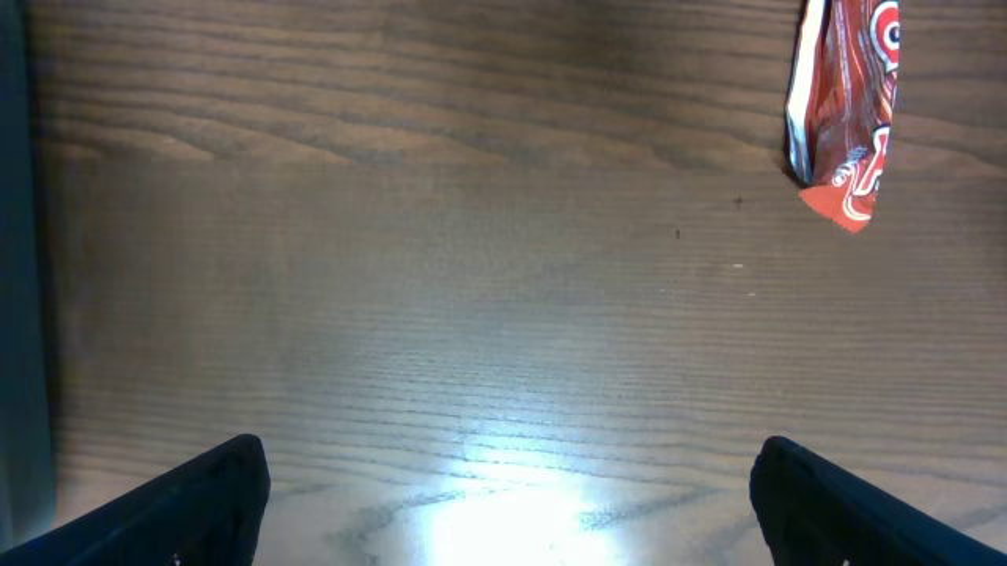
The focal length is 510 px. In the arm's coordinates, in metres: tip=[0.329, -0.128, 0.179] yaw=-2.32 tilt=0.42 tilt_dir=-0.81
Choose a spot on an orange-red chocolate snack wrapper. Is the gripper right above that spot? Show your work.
Orange-red chocolate snack wrapper: pixel (841, 101)
Where the gripper would land: (495, 333)
Offset right in the image ≈ 0.183 m
Offset up in the image ≈ 0.128 m
Image right, in the arm's axes = (cos(yaw), sin(yaw)) = (cos(-2.32), sin(-2.32)) = (-0.681, -0.732)
Image up, in the arm's axes = (-sin(yaw), cos(yaw)) = (0.732, -0.681)
Move = offset right × image right + offset up × image up = 0.183 × (-0.681, -0.732) + 0.128 × (0.732, -0.681) = (-0.031, -0.221) m
Target = tip + move = (0.329, -0.128) + (-0.031, -0.221) = (0.298, -0.349) m
Distance to move = √((-0.031)² + (-0.221)²) = 0.223 m
Lined up (within 0.02 m)? 0.223 ≥ 0.02, so no
